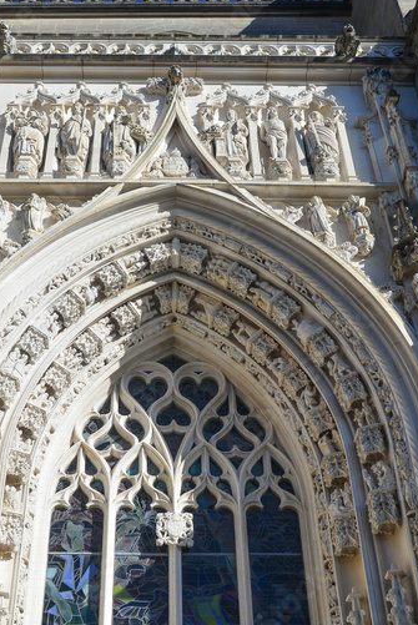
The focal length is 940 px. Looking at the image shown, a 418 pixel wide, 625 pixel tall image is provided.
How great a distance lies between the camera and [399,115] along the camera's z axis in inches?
456

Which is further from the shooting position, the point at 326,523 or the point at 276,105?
the point at 276,105

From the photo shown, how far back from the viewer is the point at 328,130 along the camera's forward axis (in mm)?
11781

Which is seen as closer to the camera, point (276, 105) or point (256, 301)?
point (256, 301)

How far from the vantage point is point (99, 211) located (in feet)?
34.5

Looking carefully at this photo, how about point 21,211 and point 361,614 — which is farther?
point 21,211

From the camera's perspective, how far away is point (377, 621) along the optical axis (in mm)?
7655

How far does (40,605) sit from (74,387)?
2.45m

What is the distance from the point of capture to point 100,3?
1553 centimetres

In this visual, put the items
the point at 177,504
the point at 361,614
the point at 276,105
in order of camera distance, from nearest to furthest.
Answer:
the point at 361,614 → the point at 177,504 → the point at 276,105

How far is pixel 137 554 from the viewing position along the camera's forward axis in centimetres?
907

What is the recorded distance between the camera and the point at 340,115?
1197 cm

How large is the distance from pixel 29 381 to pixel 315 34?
8672 mm

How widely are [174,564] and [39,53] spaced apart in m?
7.08

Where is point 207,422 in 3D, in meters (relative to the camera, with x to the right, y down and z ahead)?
(-0.01, 1.18, 10.15)

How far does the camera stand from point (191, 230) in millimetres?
10703

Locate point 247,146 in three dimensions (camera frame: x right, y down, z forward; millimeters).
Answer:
(450, -1953, 11632)

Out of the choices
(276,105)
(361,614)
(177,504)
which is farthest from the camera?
(276,105)

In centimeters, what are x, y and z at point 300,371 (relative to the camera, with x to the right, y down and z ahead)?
(93, 61, 979)

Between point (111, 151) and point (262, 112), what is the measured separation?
2.03 metres

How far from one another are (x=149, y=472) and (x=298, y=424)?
1.62 metres

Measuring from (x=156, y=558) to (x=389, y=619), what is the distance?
2.44m

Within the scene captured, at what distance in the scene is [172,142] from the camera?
11.6 m
